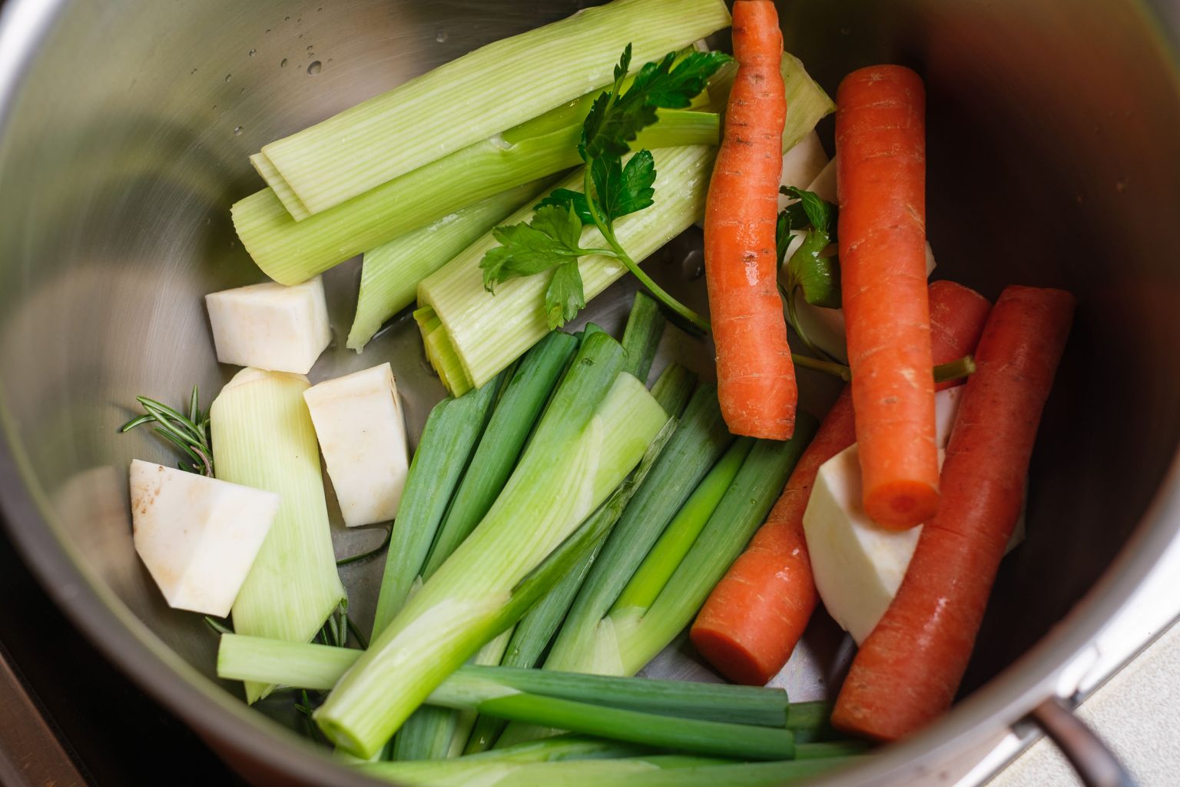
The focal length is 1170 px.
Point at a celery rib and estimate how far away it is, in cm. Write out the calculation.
Pixel: (424, 258)
Endpoints: (348, 332), (541, 180)
Apparent span = √((541 - 348)² + (332 - 180)²) = 246 px
Real span ≈ 7.7 cm
Depth = focal length · real span / apparent span = 1170 · 7.7 / 246 = 36.6 cm
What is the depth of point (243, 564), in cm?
31.6
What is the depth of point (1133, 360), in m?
0.31
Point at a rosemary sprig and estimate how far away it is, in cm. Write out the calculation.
Pixel: (180, 431)
Endpoints: (136, 396), (213, 458)
Apparent span = √((213 - 136)² + (458 - 396)²) = 99 px
Real span ≈ 2.9 cm
Depth = focal length · real span / apparent span = 1170 · 2.9 / 99 = 34.3 cm
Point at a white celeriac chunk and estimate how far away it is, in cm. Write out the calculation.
Pixel: (860, 542)
Endpoints: (832, 617), (940, 390)
Apparent span = √((940 - 832)² + (617 - 390)²) = 251 px
Real span ≈ 6.7 cm
Depth = focal length · real span / apparent span = 1170 · 6.7 / 251 = 31.2 cm
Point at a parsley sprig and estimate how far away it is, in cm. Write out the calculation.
Pixel: (602, 187)
Endpoints: (545, 313), (689, 53)
Apparent span = √((689 - 545)² + (313 - 53)²) = 297 px
Real span ≈ 8.4 cm
Depth = focal length · real span / apparent span = 1170 · 8.4 / 297 = 33.1 cm
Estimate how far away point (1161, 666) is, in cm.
31.8
